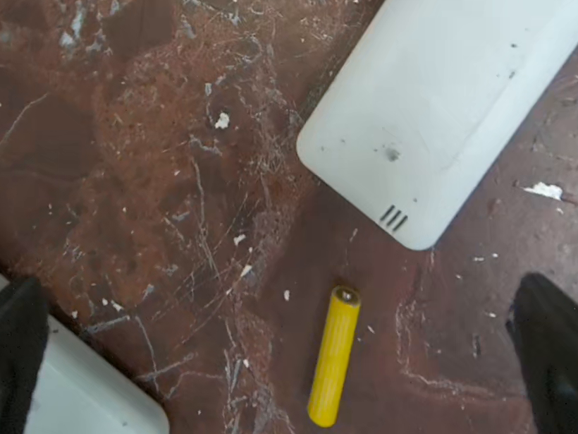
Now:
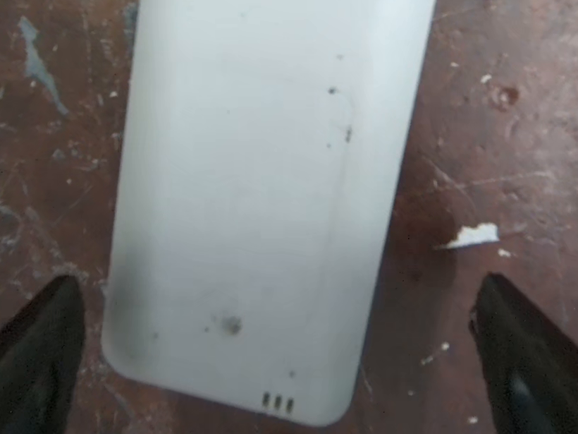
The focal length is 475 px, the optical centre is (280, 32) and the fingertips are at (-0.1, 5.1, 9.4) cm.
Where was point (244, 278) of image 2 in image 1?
[413, 128]
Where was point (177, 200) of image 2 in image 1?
[392, 66]
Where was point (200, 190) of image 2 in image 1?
[409, 65]
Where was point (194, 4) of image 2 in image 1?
out of view
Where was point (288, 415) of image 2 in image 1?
[393, 232]
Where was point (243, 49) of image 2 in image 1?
[472, 0]
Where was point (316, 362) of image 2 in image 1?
[432, 201]
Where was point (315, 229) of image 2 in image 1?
[467, 119]
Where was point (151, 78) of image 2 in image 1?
out of view
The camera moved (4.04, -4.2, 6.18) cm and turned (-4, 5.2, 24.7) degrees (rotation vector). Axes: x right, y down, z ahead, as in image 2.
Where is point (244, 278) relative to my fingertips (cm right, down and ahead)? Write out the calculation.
In image 1: (413, 128)
Lens distortion: small
With the camera's turn undone = (413, 128) rotated by (4, -5.2, -24.7) degrees = (388, 40)
Parallax in y = 40 − 278 = -238 px
Pixels from centre = 40 − 32 = 8 px
Depth = (focal length × move down − pixels from centre × move ahead) / parallax = (475 × (-4.2) − 8 × 6.18) / (-238) = (-1995 − 49.44) / (-238) = -2044.44 / (-238) = 8.6 cm
Right of the camera ≈ -0.7 cm
Down from the camera ≈ 4.2 cm
From the fingertips = (right, down, depth) − fingertips = (-0.7, 4.2, 8.6) − (-0.1, 5.1, 9.4) = (-0.6, -0.9, -0.8) cm
Would the fingertips close on that exact spot? maybe
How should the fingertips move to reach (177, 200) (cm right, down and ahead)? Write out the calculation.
In image 1: (392, 66)
Lens distortion: small
With the camera's turn undone = (392, 66) rotated by (4, -5.2, -24.7) degrees = (346, -7)
Parallax in y = -7 − 200 = -207 px
Pixels from centre = -7 − 32 = -39 px
Depth = (focal length × move down − pixels from centre × move ahead) / parallax = (475 × (-4.2) − (-39) × 6.18) / (-207) = (-1995 − (-241.02)) / (-207) = -1753.98 / (-207) = 8.5 cm
Right of the camera ≈ -1.8 cm
Down from the camera ≈ 2.8 cm
From the fingertips = (right, down, depth) − fingertips = (-1.8, 2.8, 8.5) − (-0.1, 5.1, 9.4) = (-1.7, -2.3, -0.9) cm
Would the fingertips close on that exact spot? no
